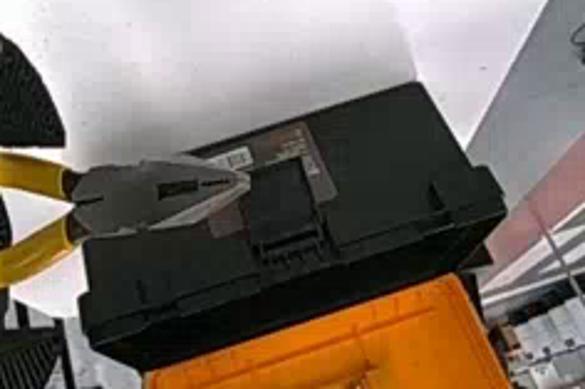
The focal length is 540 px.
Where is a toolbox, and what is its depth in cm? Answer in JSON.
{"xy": [370, 211], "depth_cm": 43.2}
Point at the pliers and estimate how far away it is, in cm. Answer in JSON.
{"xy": [162, 194], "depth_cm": 16.7}
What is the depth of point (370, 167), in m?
0.451
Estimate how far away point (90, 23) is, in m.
0.323
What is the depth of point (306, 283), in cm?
58.5
